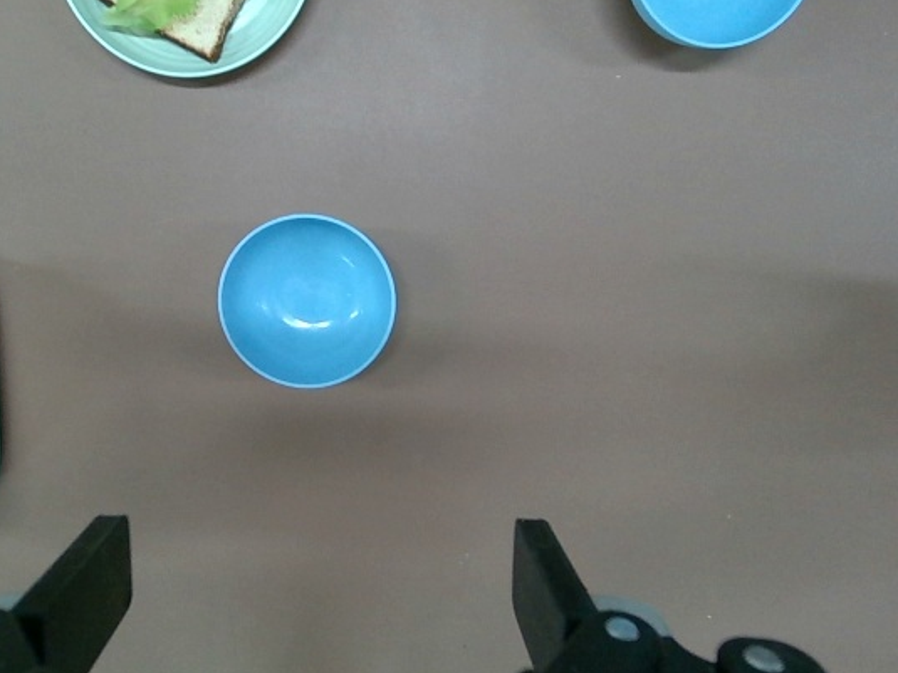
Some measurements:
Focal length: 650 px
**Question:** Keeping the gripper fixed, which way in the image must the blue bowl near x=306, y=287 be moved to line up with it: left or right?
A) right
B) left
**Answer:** A) right

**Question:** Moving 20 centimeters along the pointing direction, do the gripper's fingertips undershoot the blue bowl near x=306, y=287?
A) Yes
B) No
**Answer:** A) Yes

